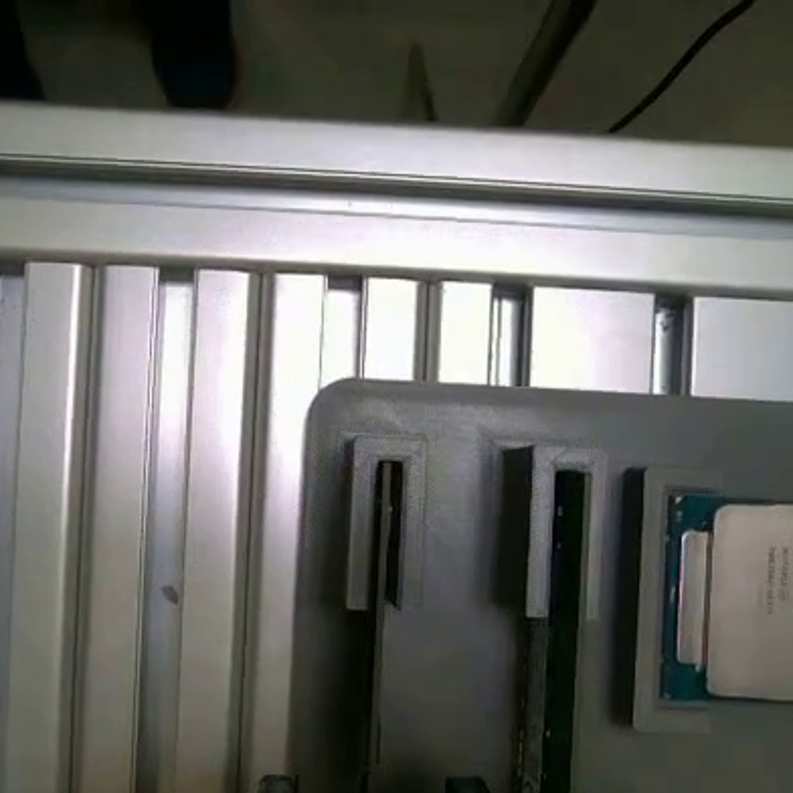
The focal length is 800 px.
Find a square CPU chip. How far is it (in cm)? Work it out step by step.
Position in the image: (781, 613)
Opposite edges: (779, 701), (787, 504)
Apparent span = sqrt((787 - 779)**2 + (701 - 504)**2) = 197 px
Physical span ~ 4.2 cm
Depth = focal length * physical span / apparent span = 800 * 4.2 / 197 = 17.1 cm
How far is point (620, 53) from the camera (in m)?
1.036
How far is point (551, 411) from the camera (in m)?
0.184
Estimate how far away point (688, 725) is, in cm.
17.3
